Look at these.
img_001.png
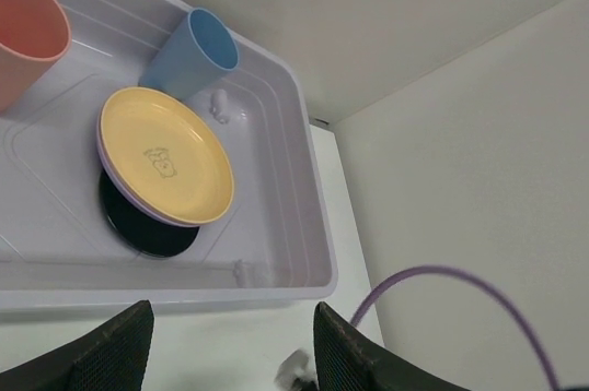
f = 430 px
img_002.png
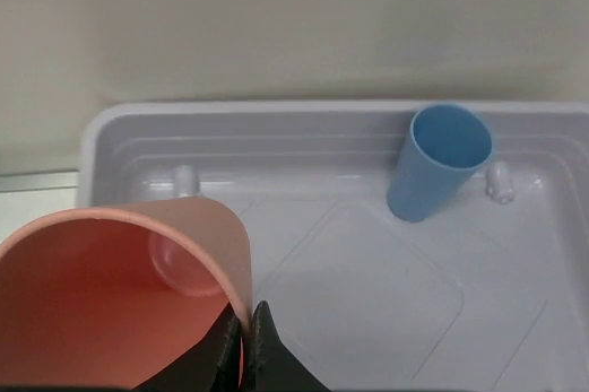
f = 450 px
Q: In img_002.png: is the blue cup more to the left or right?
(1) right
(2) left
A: (1) right
